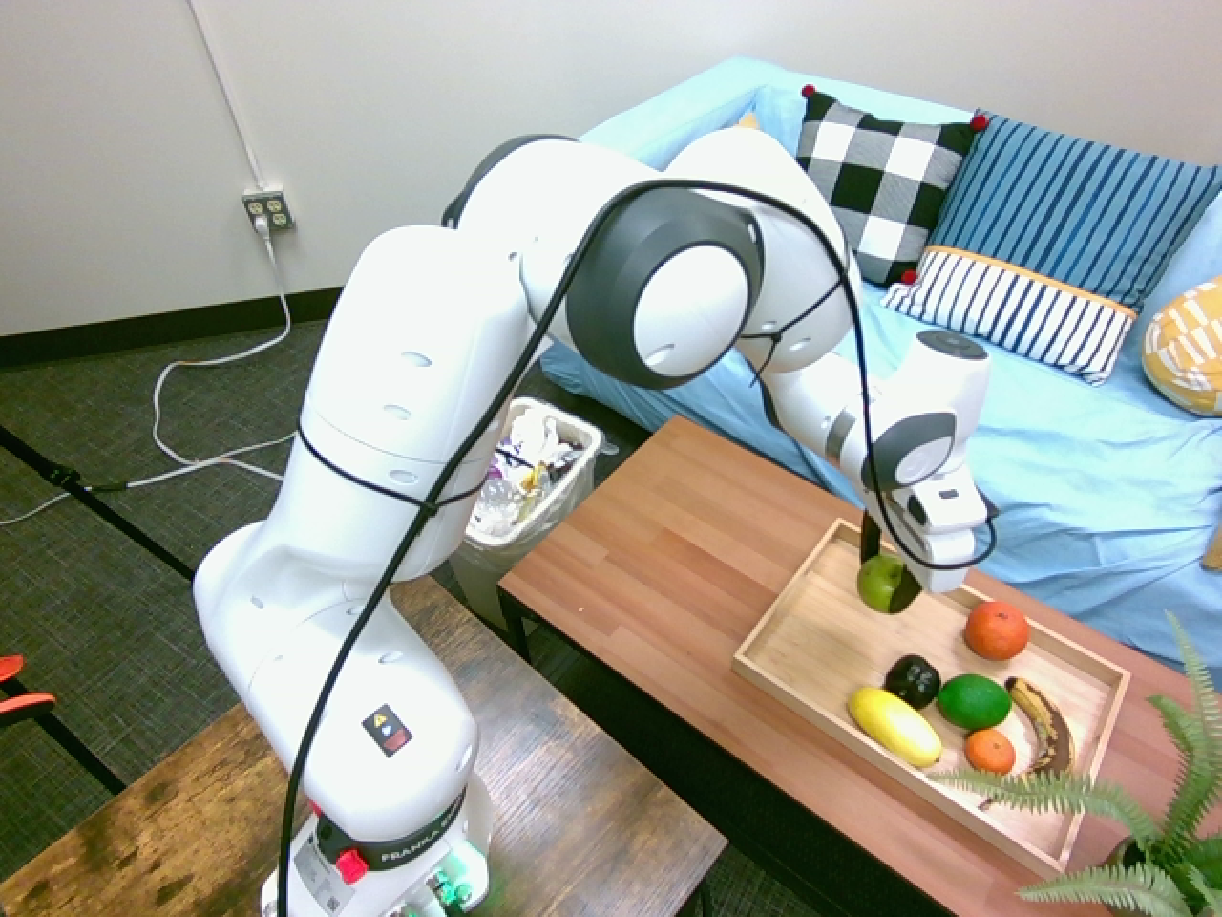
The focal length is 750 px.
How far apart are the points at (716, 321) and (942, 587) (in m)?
0.53
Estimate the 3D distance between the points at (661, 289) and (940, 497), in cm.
51.2
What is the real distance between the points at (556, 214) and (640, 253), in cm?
6.4
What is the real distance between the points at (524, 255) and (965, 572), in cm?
59.2
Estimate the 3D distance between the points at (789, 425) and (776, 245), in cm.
32.3
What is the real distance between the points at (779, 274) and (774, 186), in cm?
5.4
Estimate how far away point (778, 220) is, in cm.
45.0
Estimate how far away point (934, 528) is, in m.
0.74
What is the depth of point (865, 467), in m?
0.68
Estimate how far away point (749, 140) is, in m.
0.45
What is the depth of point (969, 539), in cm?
75.6
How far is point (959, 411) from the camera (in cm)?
71.1
